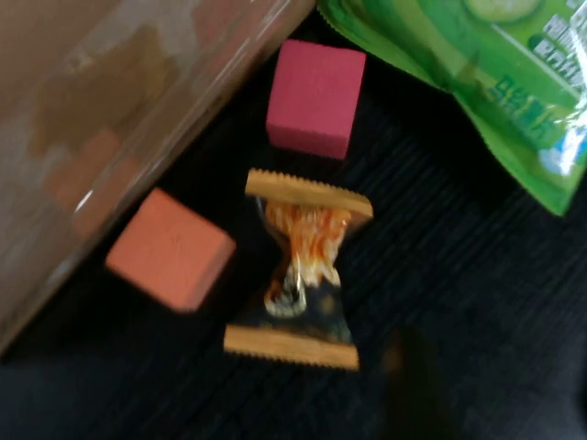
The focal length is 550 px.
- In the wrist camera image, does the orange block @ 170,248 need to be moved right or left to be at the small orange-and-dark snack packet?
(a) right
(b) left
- a
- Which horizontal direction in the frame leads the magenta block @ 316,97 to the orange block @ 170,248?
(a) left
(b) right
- a
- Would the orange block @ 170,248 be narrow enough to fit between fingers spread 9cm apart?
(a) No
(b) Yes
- b
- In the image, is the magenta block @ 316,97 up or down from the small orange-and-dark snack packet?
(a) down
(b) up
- b
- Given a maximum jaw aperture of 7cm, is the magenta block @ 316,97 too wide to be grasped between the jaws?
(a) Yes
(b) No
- b
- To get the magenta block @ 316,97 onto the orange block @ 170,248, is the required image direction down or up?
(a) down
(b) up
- a
